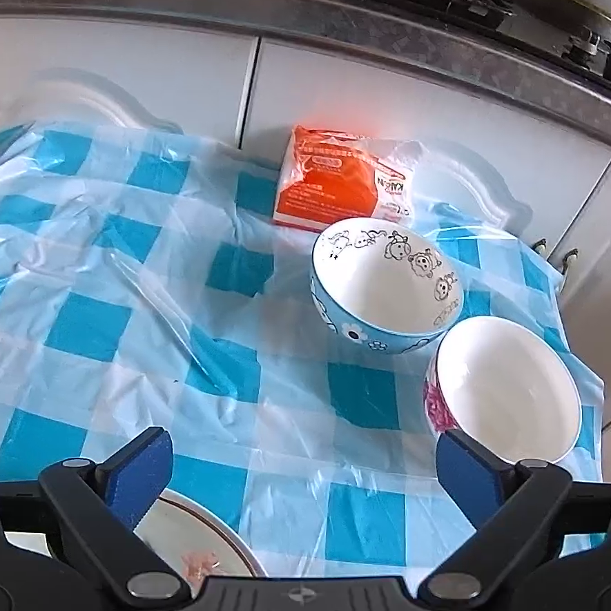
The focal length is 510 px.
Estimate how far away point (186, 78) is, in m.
0.435
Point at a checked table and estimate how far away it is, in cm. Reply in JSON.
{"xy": [74, 317], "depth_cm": 33.9}
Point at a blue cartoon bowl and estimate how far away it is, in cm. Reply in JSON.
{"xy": [386, 288], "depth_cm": 41.2}
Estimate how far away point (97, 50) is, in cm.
40.8
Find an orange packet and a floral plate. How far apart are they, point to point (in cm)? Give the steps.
Orange packet: at (330, 179), depth ≈ 43.0 cm
Floral plate: at (192, 542), depth ≈ 23.3 cm
Gap across the image ≈ 24.0 cm
Depth gap = 43.0 − 23.3 = 19.7 cm
Straight-line distance = √(gap across the image² + depth gap²) = √(24.0² + 19.7²) = 31.0 cm
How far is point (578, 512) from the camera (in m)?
0.085
